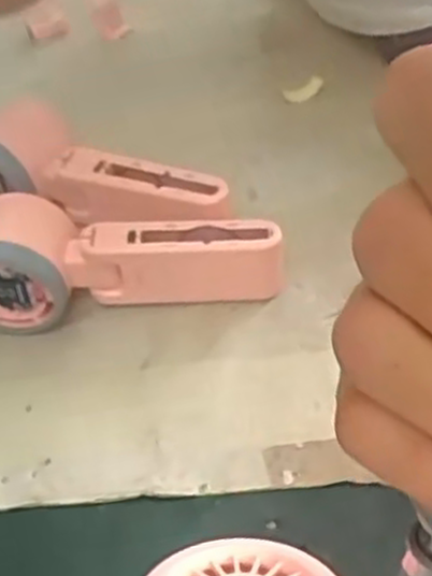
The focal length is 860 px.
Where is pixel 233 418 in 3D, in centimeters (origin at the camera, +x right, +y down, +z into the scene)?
(0.9, 6.4, 41.9)

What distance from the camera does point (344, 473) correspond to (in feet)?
1.27

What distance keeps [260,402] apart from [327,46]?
0.31 metres

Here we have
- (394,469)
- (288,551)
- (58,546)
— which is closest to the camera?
(394,469)

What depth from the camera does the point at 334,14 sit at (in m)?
0.66

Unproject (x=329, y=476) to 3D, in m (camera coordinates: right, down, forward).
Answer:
(0.052, 0.086, 0.387)

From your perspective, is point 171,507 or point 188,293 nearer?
point 171,507

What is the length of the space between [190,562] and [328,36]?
0.49 metres

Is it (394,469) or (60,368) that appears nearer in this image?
(394,469)

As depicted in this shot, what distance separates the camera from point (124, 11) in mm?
724

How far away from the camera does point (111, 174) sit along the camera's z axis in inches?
19.81

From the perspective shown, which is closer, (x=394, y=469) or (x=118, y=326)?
(x=394, y=469)

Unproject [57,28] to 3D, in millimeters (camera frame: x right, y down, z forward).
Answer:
(-122, -197, 705)

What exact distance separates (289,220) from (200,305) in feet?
0.25

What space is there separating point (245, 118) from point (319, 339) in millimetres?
216

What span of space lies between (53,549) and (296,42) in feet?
1.36

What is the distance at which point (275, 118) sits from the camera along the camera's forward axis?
0.61 meters

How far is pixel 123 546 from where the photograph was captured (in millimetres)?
375

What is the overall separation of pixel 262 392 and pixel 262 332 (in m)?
0.04

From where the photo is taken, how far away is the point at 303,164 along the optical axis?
554 mm

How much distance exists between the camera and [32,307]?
46.7 cm

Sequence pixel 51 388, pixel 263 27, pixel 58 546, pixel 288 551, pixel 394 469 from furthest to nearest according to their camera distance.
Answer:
pixel 263 27 → pixel 51 388 → pixel 58 546 → pixel 288 551 → pixel 394 469

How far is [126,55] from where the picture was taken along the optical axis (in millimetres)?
680
